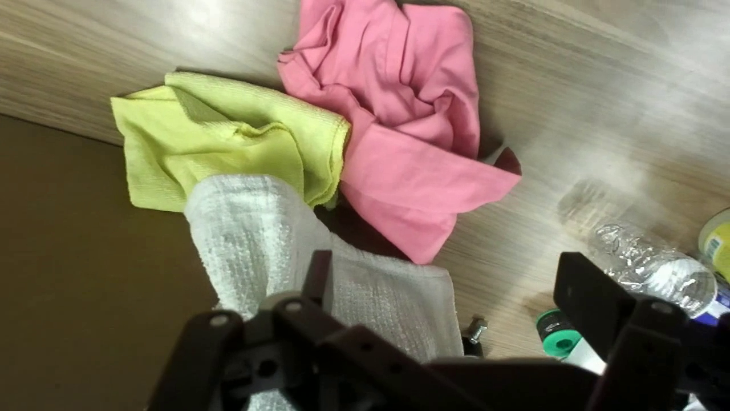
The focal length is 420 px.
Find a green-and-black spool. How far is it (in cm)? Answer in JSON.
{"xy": [559, 334], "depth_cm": 48.7}
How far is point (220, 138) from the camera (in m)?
0.319
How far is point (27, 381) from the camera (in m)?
0.219
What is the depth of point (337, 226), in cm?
39.4
